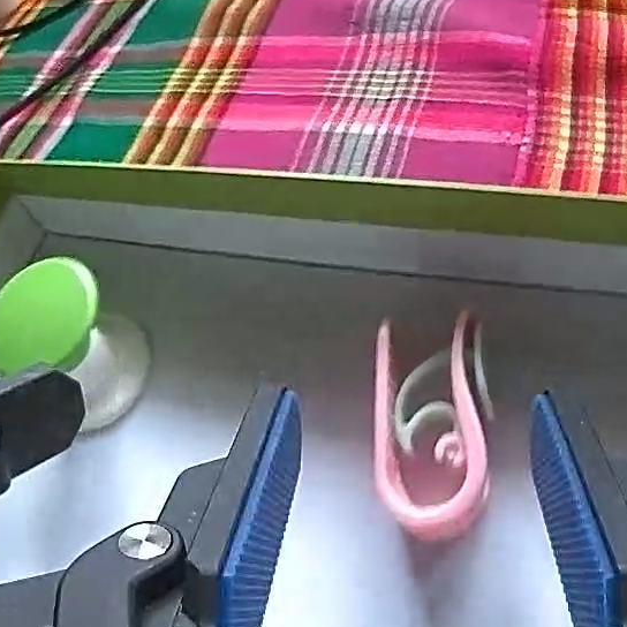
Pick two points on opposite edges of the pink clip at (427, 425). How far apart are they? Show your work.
Actual size ≈ 2.1 cm
Edges: (375, 425), (483, 425)
Size in the image = 483 − 375 = 108 px
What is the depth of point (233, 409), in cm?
16.1
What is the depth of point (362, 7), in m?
0.245
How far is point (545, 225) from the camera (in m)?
0.144
